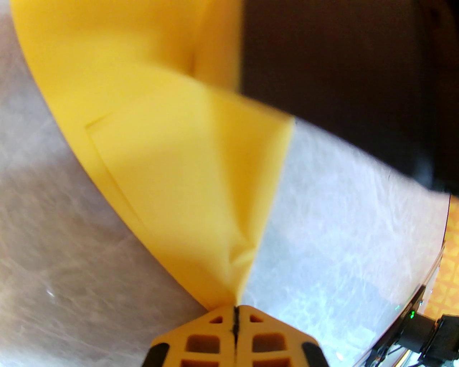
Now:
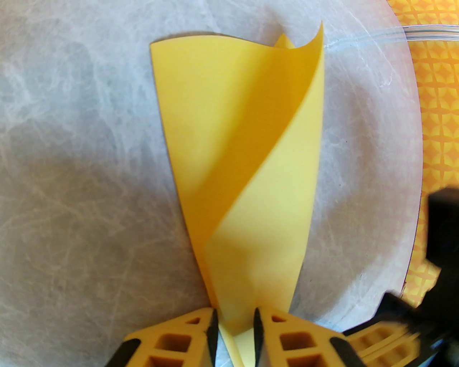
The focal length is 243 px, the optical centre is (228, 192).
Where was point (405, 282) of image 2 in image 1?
[444, 241]
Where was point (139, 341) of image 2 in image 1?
on the gripper
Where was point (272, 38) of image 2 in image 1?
out of view
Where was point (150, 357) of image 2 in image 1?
on the gripper
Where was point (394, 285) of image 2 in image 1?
[433, 234]
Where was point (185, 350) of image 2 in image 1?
on the gripper
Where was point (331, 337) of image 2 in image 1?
on the gripper
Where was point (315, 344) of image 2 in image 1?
on the gripper
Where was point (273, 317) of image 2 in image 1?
on the gripper
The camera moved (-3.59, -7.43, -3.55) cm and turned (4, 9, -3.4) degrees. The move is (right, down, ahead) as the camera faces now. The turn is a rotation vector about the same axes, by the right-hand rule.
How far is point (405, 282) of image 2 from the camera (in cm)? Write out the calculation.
In image 1: (444, 241)
Lens distortion: too large to triangulate
Depth ≈ 50.4 cm
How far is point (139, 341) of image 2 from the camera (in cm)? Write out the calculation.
In image 1: it moves with the camera, so can't triangulate
Depth ≈ 5.9 cm
